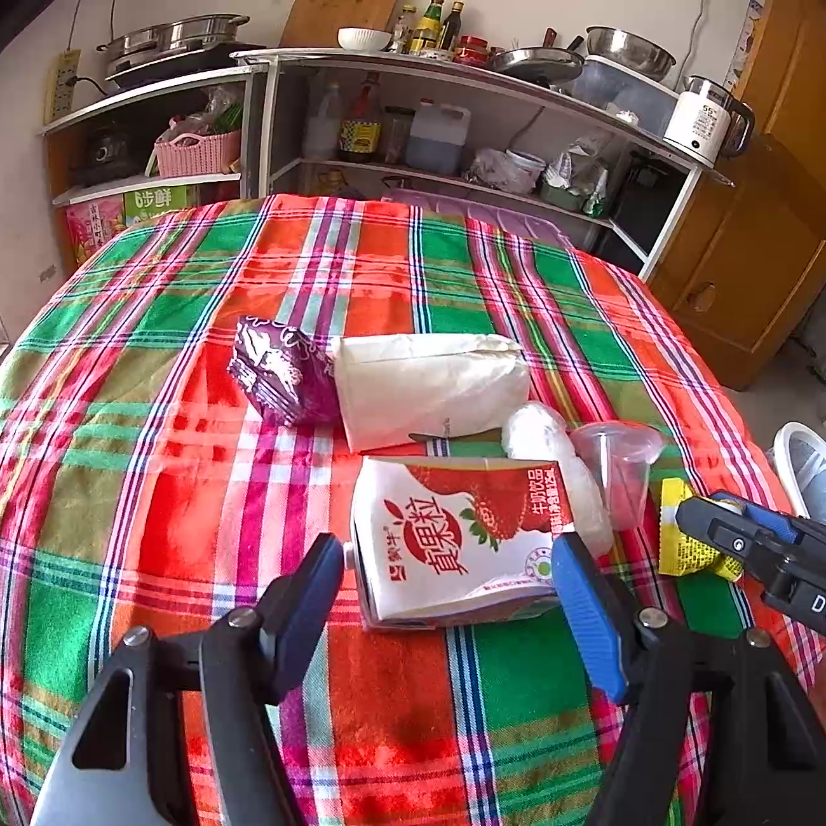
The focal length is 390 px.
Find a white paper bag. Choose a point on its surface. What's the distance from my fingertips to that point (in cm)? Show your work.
Where the fingertips would meet: at (444, 538), depth: about 13.1 cm
White paper bag: at (449, 385), depth: about 15.8 cm
Forward = object depth - fingertip depth = 15.8 - 13.1 = 2.7 cm
Right of the fingertips: about 0.2 cm
Down from the fingertips: about -5.5 cm
Straight-line distance = sqrt(forward^2 + right^2 + down^2) = sqrt(2.7^2 + 0.2^2 + (-5.5)^2) = 6.1 cm
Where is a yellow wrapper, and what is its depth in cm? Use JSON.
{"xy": [682, 555], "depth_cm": 15.4}
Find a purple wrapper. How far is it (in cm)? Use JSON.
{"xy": [286, 377], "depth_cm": 12.8}
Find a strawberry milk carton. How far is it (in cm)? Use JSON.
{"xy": [452, 540], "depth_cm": 11.3}
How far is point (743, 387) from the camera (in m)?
1.364
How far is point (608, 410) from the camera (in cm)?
22.2
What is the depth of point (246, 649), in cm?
6.2
